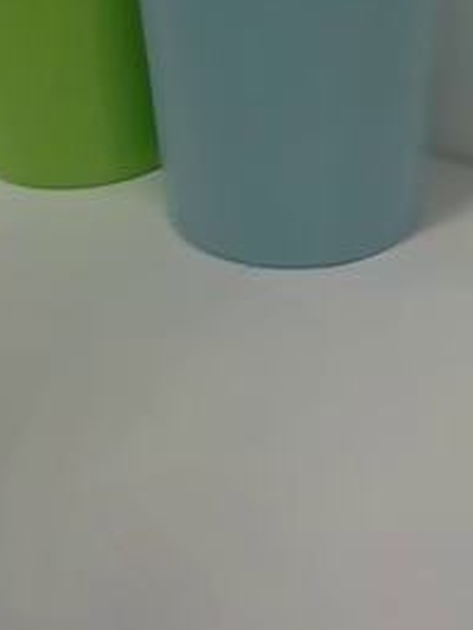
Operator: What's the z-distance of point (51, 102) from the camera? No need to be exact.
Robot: 557mm
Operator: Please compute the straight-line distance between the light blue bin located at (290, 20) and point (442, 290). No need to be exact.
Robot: 157mm
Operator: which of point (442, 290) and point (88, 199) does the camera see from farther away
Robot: point (88, 199)
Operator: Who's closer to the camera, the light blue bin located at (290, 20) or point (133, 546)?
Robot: point (133, 546)
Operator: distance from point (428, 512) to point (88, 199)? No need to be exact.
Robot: 304mm
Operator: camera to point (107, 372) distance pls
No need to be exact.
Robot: 445mm
